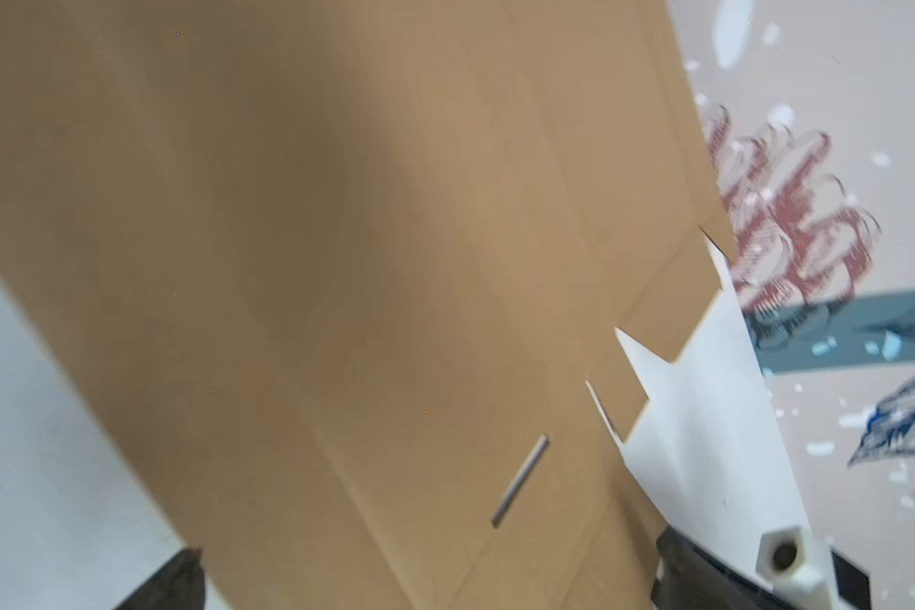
The left-right offset of the cardboard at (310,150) with respect to the end effector is 4.6 centimetres left.
Along where the gripper points, the separation between its tips and the cardboard is 12.4 centimetres.
